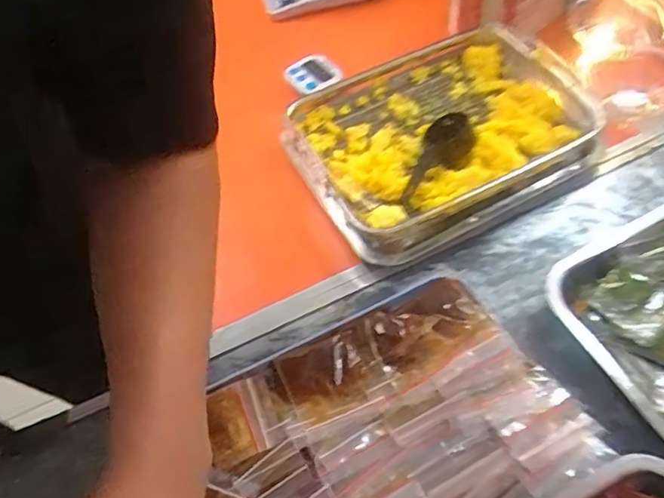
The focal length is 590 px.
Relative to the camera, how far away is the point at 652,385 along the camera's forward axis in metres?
0.494

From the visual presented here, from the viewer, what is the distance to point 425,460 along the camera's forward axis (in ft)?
1.464

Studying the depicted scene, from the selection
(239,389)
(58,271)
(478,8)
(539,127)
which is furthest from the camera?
(58,271)

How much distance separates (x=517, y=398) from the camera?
1.508ft

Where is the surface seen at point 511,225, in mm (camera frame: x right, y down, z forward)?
(193, -25, 623)

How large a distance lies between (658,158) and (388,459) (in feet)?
1.470

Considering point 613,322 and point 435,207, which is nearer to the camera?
point 613,322

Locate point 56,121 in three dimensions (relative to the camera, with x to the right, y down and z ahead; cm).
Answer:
(-36.8, -17.0, 81.3)

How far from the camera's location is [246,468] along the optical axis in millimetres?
461

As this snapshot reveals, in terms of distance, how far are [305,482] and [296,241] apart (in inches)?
10.13

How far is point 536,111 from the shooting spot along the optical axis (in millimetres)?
638

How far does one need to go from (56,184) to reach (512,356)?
0.644m

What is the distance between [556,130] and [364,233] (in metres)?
0.239

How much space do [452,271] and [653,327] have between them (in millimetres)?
185

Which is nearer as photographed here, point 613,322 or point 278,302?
point 613,322

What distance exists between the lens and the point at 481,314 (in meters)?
0.507

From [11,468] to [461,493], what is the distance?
0.403 meters

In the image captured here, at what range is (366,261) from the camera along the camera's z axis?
0.586 m

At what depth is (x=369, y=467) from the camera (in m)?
0.444

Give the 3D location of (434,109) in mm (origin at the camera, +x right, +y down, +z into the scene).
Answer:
(121, -163, 690)

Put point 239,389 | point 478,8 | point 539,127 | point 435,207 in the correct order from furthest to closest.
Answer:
point 478,8, point 539,127, point 435,207, point 239,389

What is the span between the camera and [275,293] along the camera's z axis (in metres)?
0.605
